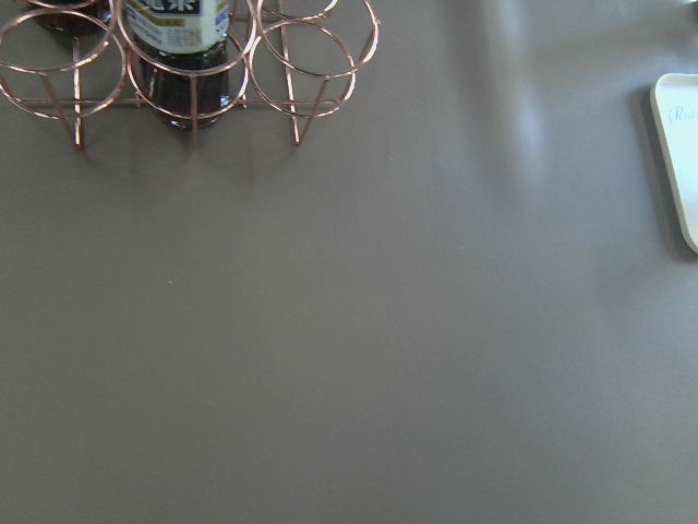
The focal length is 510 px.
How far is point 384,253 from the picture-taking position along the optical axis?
0.456 meters

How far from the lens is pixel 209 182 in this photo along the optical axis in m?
0.425

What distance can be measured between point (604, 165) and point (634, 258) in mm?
105

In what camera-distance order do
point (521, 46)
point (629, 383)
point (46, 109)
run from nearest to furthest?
point (46, 109) → point (629, 383) → point (521, 46)

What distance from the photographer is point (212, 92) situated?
0.387 metres

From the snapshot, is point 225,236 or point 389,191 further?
point 389,191

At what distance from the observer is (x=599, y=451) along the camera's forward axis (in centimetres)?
47.9

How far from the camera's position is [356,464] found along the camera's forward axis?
16.19 inches

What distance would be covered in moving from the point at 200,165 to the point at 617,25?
0.522 m

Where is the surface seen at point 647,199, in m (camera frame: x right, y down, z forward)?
(0.330, -0.073, 0.561)

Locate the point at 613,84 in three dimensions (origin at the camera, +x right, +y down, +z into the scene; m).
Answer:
(0.303, -0.207, 0.582)

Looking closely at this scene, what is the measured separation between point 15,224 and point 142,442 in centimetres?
18.7

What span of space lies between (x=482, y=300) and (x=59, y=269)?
1.169 feet

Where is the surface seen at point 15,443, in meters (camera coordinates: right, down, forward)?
(-0.230, 0.123, 0.347)

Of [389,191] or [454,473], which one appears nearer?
[454,473]

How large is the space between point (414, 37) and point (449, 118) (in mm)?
91

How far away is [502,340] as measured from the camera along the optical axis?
47.3 cm

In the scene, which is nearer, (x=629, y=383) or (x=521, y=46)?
(x=629, y=383)

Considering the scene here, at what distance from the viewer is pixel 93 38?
0.421 metres

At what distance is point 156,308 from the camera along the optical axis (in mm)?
392

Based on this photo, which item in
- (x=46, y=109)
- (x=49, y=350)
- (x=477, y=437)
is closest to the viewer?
(x=49, y=350)

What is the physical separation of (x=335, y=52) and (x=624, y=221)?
35.1 centimetres

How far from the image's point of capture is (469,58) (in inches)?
20.86
